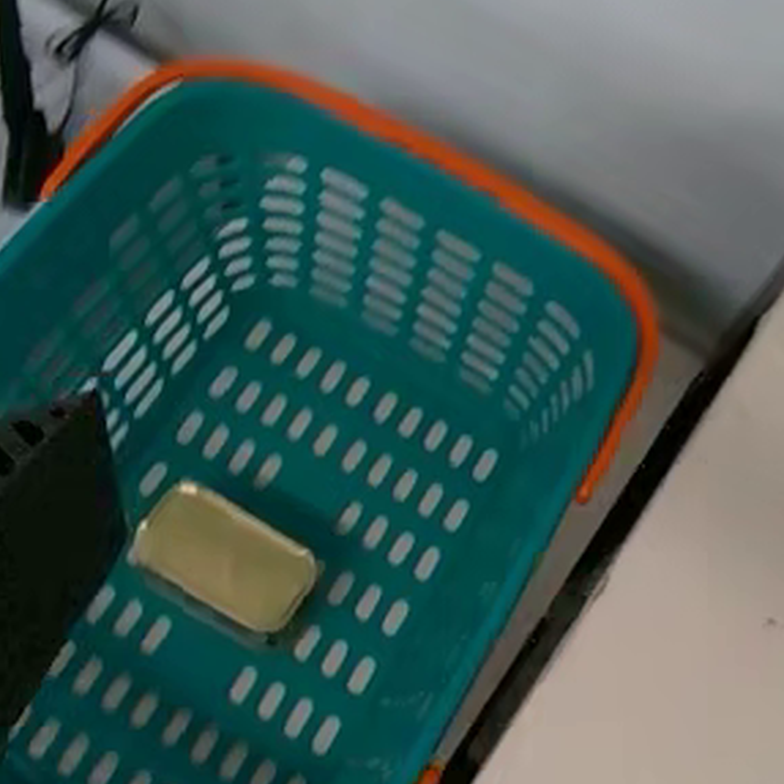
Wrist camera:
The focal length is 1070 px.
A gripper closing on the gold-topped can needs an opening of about 5 centimeters.
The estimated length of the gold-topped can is 9 centimeters.
